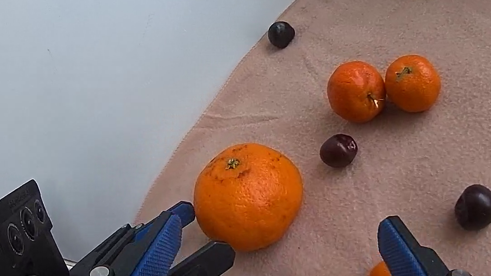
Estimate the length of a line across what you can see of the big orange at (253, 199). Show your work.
Physical size: about 6.7 cm
Endpoints: (199, 174), (294, 218)
Size in the image = sqrt((294 - 199)^2 + (218 - 174)^2) = 105 px
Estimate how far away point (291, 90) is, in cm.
24.1
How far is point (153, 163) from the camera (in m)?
0.275
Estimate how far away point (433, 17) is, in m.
0.185
